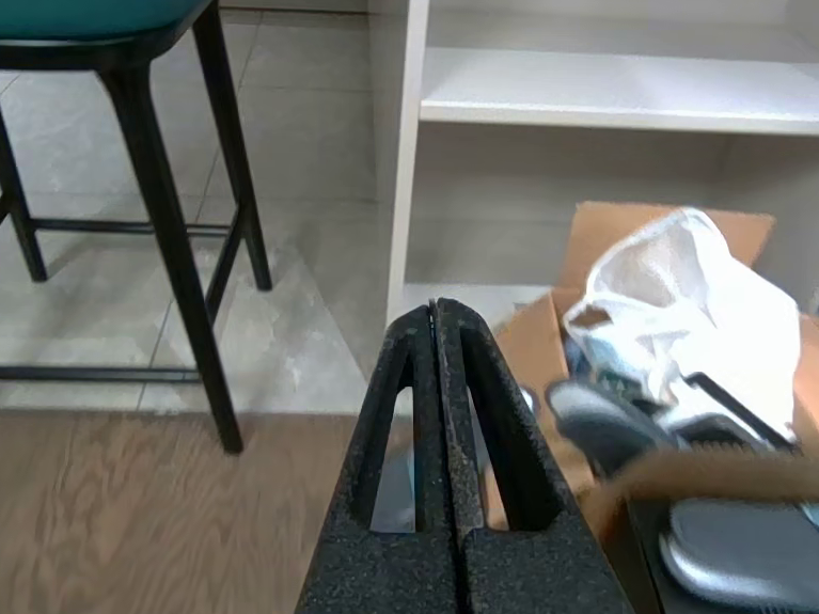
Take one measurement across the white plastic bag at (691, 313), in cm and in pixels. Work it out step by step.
Actual span ≈ 24.6 cm
Edge pixels: (598, 261), (793, 371)
Span in the image = sqrt((793 - 598)^2 + (371 - 261)^2) = 224 px
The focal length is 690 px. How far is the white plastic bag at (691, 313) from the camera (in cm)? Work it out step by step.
Depth = focal length * actual span / span in the image = 690 * 24.6 / 224 = 75.8 cm
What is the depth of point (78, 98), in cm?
180.2
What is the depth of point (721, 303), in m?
0.74
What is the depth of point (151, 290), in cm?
123.0
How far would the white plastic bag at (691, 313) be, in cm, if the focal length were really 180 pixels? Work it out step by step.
Depth = focal length * actual span / span in the image = 180 * 24.6 / 224 = 19.8 cm
